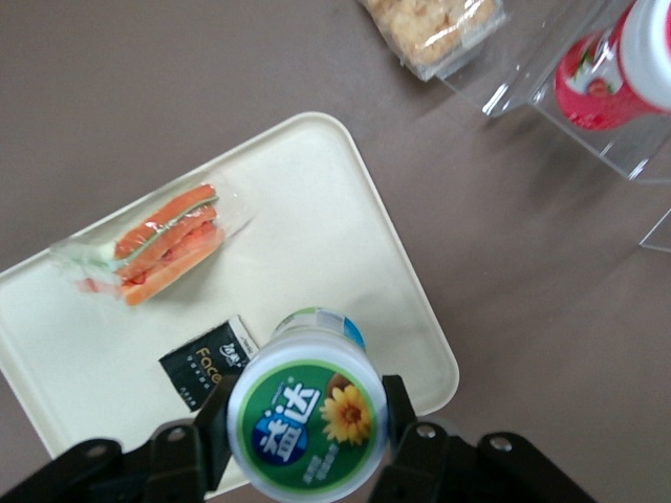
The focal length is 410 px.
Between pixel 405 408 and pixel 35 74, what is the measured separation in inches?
16.02

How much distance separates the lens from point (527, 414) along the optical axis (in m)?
0.340

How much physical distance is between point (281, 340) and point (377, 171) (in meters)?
0.212

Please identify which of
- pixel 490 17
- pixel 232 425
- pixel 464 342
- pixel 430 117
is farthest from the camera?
pixel 464 342

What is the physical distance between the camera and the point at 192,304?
1.159 feet

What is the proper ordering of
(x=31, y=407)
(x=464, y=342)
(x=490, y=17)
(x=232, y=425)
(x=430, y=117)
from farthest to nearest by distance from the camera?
(x=31, y=407)
(x=464, y=342)
(x=430, y=117)
(x=490, y=17)
(x=232, y=425)

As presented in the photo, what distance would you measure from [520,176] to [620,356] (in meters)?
0.170

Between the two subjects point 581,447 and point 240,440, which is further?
point 581,447

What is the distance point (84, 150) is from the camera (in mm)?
346

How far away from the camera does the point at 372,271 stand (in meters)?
0.334

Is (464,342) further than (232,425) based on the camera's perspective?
Yes

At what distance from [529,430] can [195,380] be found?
28.5 centimetres

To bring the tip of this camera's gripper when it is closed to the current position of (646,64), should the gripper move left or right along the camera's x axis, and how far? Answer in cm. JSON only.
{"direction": "right", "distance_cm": 12.0}

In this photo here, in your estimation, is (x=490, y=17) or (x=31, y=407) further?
(x=31, y=407)

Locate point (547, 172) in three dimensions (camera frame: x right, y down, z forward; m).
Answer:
(0.162, -0.062, 0.313)

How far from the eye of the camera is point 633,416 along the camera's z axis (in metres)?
0.332

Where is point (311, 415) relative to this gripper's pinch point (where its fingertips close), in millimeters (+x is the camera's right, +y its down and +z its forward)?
(0, 1, -22)

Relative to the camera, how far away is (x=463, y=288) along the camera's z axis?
33.1 centimetres

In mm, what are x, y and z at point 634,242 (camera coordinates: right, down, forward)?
(231, -8, 314)

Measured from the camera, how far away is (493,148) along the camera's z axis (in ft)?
1.031

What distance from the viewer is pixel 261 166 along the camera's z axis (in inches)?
13.04

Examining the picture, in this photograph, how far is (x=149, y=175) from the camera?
343 mm

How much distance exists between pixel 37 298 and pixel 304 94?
30.4 centimetres

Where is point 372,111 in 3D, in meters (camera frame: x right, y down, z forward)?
(0.026, -0.111, 0.319)

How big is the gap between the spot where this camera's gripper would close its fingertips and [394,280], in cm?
18.8

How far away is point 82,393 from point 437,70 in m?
0.411

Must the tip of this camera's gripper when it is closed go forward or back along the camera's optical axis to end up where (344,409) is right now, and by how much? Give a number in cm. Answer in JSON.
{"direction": "back", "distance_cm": 2.3}
